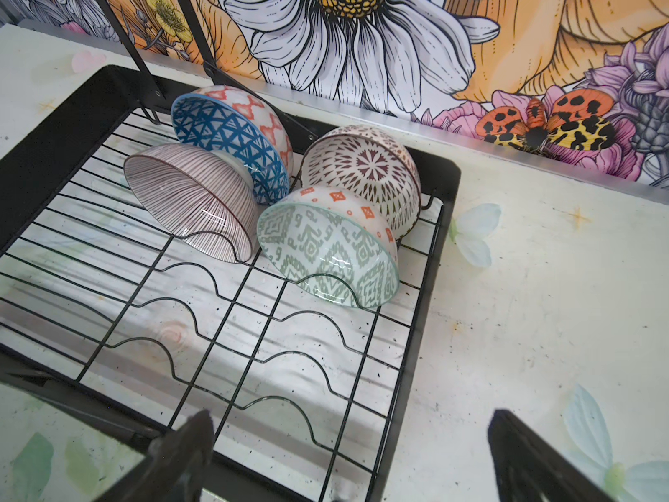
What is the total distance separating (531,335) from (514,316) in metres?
0.021

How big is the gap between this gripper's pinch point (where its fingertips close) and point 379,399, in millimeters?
164

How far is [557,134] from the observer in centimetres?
33.8

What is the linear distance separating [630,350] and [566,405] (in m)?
0.086

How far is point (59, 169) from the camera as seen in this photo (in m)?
0.328

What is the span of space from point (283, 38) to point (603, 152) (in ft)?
1.406

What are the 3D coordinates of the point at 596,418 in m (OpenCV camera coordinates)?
(0.227, 0.136, 0.221)

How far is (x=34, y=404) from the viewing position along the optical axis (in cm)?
25.9

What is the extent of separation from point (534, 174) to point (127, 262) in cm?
47.0

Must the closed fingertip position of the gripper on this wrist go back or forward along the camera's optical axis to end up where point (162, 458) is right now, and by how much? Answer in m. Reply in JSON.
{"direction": "back", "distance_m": 0.020}

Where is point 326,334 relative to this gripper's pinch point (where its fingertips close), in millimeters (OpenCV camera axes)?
(-12, 18, 169)

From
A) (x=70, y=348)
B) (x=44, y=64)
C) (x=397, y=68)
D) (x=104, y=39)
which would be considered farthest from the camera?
(x=104, y=39)

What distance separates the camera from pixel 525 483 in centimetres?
7.0

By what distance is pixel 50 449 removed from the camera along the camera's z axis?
24.3cm

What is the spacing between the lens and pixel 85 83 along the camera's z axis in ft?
1.089

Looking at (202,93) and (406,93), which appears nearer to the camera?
(202,93)

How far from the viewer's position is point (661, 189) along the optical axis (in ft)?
1.093

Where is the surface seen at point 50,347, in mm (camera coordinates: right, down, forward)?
(-244, 79, 255)

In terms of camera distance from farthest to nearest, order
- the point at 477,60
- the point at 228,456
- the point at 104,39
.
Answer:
the point at 104,39, the point at 477,60, the point at 228,456

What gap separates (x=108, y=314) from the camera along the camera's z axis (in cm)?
28.2

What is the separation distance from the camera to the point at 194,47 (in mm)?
462

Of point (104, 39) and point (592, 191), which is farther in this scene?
point (104, 39)

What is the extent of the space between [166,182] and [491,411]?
0.348 metres

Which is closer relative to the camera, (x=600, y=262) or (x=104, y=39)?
(x=600, y=262)

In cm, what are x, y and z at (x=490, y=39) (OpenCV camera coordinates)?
(16.4, -20.4, 29.4)

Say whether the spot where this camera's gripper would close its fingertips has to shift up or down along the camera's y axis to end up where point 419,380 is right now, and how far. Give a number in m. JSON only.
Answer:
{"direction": "down", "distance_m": 0.054}

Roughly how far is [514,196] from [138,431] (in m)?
0.403
